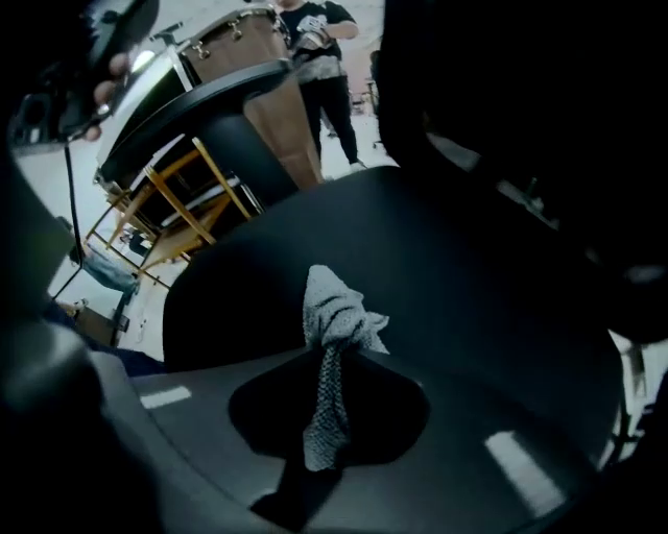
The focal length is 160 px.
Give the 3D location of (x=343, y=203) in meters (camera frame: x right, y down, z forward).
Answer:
(0.011, -0.083, 0.199)

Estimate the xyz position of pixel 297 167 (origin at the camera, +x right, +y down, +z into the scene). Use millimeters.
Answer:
(-158, -420, 593)

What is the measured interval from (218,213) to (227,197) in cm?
9.8

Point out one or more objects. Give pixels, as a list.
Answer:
- cloth (336, 312)
- dark chair seat (492, 301)

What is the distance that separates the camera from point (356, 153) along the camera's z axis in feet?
3.76

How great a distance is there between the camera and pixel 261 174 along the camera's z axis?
0.631 ft

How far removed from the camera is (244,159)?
167mm

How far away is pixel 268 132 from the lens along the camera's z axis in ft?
1.51

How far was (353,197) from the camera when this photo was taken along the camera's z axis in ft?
0.67

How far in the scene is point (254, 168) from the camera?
0.597 feet

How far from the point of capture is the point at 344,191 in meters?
0.21

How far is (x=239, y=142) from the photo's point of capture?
0.494 feet

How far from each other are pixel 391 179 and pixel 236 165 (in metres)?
0.23
